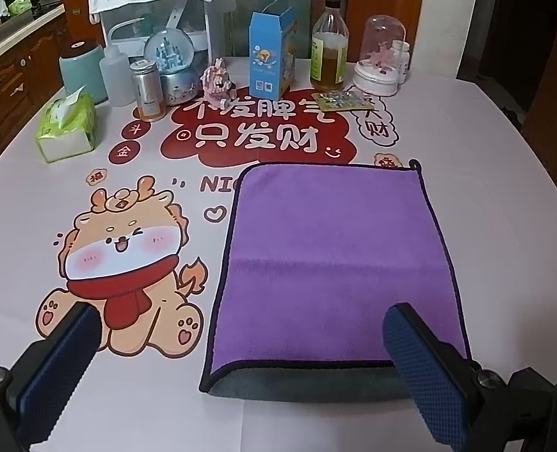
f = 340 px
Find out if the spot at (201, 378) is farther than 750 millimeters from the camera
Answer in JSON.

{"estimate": false}

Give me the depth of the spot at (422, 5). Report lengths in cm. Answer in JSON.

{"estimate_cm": 66.3}

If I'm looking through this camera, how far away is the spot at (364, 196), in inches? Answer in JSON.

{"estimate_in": 18.6}

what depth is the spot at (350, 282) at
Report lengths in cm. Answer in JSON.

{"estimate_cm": 38.3}

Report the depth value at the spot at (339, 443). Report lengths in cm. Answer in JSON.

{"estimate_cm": 27.2}

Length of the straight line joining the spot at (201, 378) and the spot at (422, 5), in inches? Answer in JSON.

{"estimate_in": 35.8}

